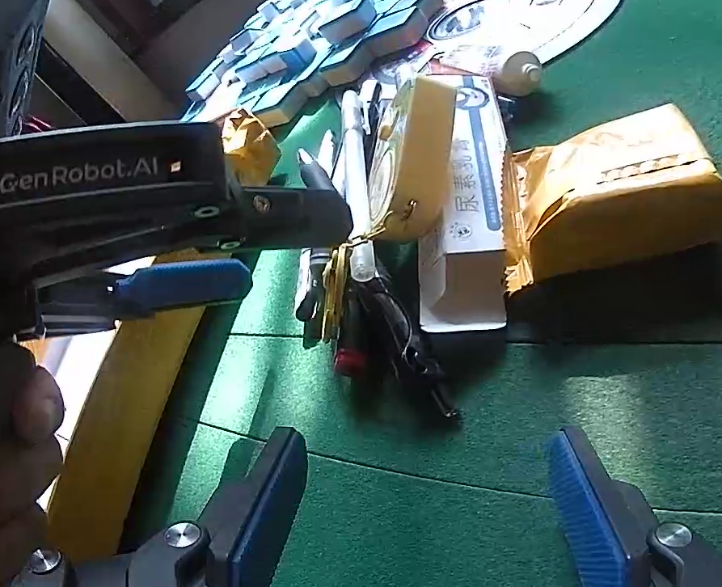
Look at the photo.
Need depth of pixel (623, 54) from the camera. Use centimeters.
Answer: 20.6 cm.
distance from camera to pixel (421, 251) (centimeters)?
Answer: 17.8 cm.
Checking: how far is pixel (44, 171) from my camera right now (centimeters)?
Answer: 8.3 cm.
What's the camera-distance offset of pixel (84, 27) beyond pixel (534, 466) (centimeters)?
Answer: 139.5 cm.
Please tell me the depth of pixel (673, 21) as seen from the camera. Use centimeters.
Answer: 19.9 cm.
Give the depth of pixel (134, 395) relative to the camera. Use centimeters.
Answer: 22.1 cm.
Judging from the image, how far is pixel (134, 395) from pixel (84, 27) (centimeters)?
Answer: 196.6 cm.
